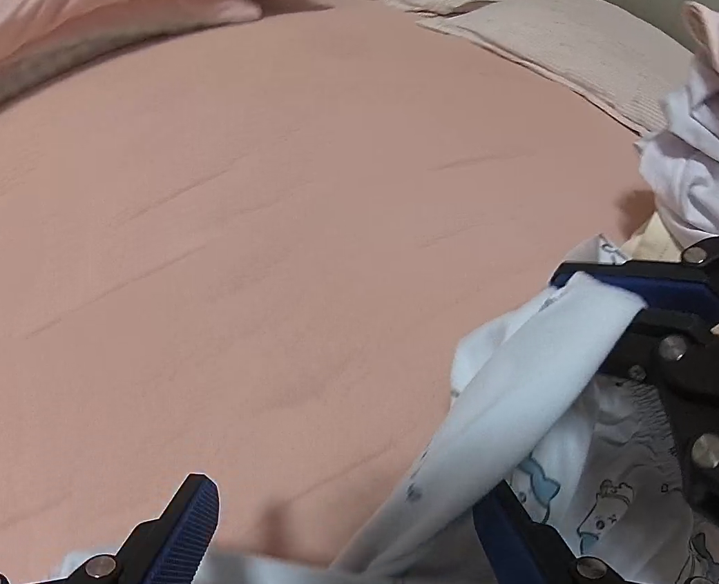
camera to the pink bed sheet located at [226, 255] distance pls
a) 0.098 metres
b) 0.204 metres
=> b)
What is the distance between the camera and pixel [255, 317]?
a) 0.181 metres
b) 0.124 metres
c) 0.266 metres
d) 0.390 metres
=> a)
Which is at a greater distance from the camera, pixel [445, 281] or pixel [346, 34]?
a) pixel [346, 34]
b) pixel [445, 281]
=> a)
I want to know how far the pink bed sheet located at [226, 255] is from pixel [242, 65].
a) 0.056 metres
b) 0.264 metres
c) 0.122 metres
=> b)
Is pixel [527, 92] or pixel [63, 401] the nearer one?
a) pixel [63, 401]
b) pixel [527, 92]
=> a)
